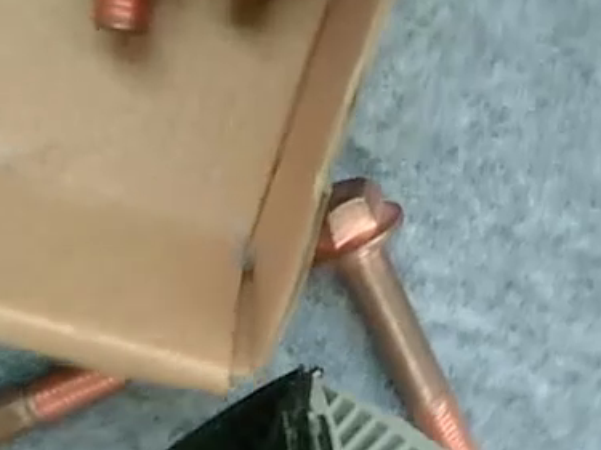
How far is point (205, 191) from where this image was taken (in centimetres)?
13.6

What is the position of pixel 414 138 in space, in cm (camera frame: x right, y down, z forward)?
(2.2, -1.6, 13.9)

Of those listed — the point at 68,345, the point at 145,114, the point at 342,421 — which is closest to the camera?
the point at 68,345

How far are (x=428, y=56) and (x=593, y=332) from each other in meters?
0.066

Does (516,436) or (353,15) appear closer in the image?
(353,15)

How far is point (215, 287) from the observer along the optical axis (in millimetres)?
114

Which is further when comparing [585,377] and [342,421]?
[585,377]

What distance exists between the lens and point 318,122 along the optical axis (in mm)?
102

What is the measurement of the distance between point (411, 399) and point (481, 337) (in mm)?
20

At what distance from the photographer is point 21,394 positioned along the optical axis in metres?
0.136

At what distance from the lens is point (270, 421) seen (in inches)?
4.60

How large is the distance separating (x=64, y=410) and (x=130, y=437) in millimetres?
16

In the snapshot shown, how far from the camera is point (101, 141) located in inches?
5.24

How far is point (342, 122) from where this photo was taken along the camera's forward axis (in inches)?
3.51

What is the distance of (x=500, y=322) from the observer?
0.146 meters

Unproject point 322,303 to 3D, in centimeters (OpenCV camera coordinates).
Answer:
(0.4, 1.6, 14.4)

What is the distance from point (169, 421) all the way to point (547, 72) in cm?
10.1

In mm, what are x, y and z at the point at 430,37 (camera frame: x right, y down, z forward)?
(24, -34, 135)

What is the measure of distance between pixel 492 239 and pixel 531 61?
0.112ft

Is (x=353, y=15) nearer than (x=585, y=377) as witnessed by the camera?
Yes

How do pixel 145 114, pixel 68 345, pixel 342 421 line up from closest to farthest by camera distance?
pixel 68 345 → pixel 342 421 → pixel 145 114

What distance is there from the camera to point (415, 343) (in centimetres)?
13.7
